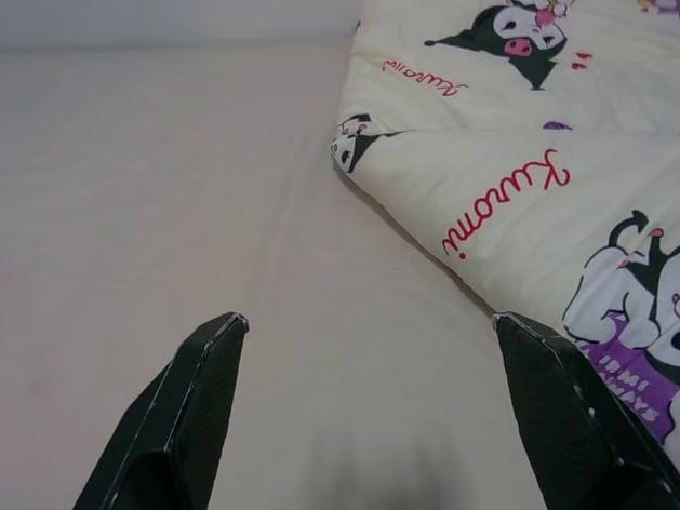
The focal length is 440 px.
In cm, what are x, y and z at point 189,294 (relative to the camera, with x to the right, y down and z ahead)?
(-17.5, 4.6, 51.6)

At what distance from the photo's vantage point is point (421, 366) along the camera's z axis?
0.42 metres

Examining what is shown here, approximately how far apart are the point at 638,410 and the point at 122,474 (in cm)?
36.9

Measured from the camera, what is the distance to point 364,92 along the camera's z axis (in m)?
0.67

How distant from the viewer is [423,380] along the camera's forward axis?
0.41 meters

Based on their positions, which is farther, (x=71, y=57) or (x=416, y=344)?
(x=71, y=57)

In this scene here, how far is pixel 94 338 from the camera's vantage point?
490 mm

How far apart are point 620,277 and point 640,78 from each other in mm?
412

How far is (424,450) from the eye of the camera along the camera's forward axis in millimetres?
369

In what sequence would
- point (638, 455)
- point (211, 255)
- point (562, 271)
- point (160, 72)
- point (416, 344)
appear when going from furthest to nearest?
1. point (160, 72)
2. point (211, 255)
3. point (416, 344)
4. point (562, 271)
5. point (638, 455)

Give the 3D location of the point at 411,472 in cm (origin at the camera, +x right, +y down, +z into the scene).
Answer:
(5.8, 17.8, 35.9)

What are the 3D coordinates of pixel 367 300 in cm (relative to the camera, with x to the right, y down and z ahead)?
(2.9, 5.0, 48.1)

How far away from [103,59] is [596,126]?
95.9 centimetres

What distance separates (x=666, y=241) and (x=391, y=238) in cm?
27.0

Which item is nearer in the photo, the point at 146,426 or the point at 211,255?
the point at 146,426

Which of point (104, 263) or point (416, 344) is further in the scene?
point (104, 263)

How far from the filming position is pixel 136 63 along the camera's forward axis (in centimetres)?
92.5

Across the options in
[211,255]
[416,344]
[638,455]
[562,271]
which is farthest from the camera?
[211,255]

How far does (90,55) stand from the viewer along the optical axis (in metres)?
0.97

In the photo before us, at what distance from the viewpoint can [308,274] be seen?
1.685 ft

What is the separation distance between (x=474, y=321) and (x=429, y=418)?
11.4cm

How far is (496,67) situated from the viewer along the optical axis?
2.200 feet

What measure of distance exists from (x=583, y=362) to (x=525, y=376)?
0.056ft
